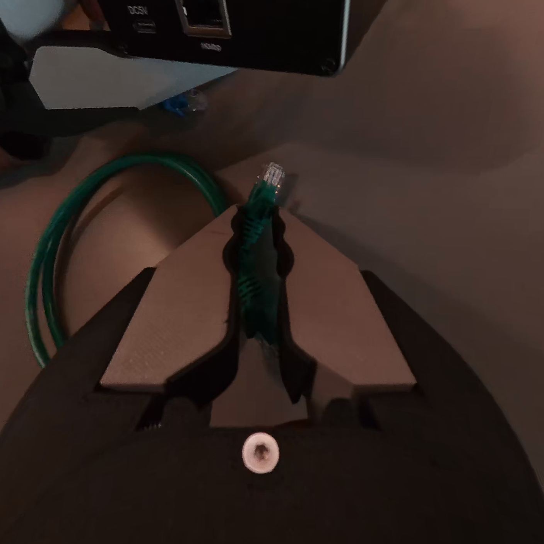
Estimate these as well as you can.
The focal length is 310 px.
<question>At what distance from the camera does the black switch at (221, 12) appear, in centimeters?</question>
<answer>8.0cm from the camera.</answer>
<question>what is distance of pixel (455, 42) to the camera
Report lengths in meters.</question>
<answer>Estimated at 0.135m.</answer>
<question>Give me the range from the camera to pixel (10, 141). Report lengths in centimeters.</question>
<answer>About 20.5cm.</answer>
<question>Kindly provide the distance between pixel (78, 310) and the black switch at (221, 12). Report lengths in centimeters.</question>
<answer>It's about 18.2cm.</answer>
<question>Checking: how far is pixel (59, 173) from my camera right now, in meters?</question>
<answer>Maybe 0.210m.</answer>
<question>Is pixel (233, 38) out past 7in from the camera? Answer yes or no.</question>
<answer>No.</answer>
